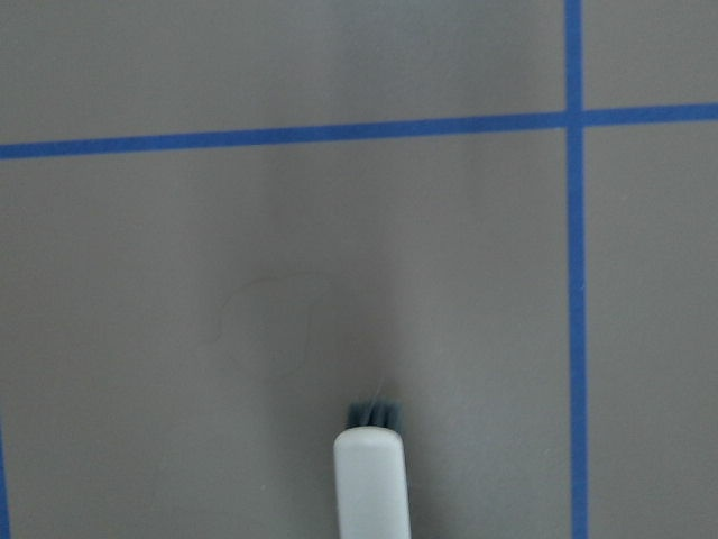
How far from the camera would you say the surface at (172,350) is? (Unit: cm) Approximately 35.1 centimeters
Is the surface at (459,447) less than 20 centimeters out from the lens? Nope
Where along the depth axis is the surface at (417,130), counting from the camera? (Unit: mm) Approximately 320 millimeters
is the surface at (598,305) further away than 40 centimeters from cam Nope
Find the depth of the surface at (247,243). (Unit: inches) Approximately 13.3 inches
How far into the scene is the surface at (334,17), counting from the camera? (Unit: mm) Approximately 320 millimeters
